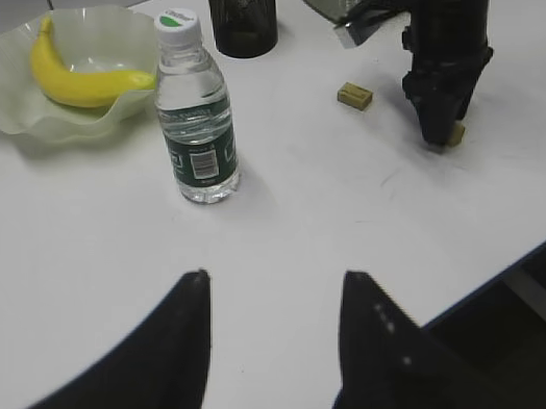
Turning the image 90 degrees counterclockwise, in which half would the yellow eraser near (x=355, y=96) land, bottom or top?
Answer: top
Imagine a barrier running down the right edge of the frame. Which would be nearer to it sideways, the bottle near (x=193, y=108) or the yellow eraser?
Answer: the yellow eraser
